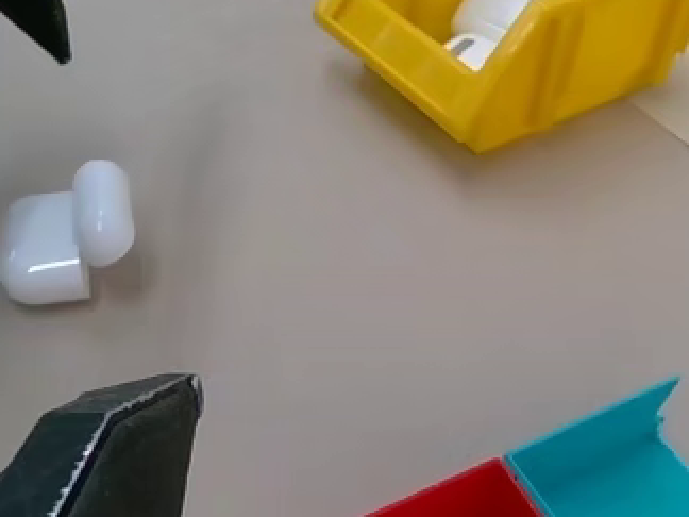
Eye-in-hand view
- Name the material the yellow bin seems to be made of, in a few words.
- Glossy, rigid plastic
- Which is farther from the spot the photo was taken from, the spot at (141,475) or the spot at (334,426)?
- The spot at (334,426).
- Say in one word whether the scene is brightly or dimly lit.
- Brightly
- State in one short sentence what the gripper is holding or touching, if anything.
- The gripper doesn't appear to be holding or touching anything.
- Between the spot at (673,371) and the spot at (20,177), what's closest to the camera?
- The spot at (673,371).
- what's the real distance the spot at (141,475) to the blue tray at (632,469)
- 9.2 in.
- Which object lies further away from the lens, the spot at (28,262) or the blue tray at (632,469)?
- The spot at (28,262).
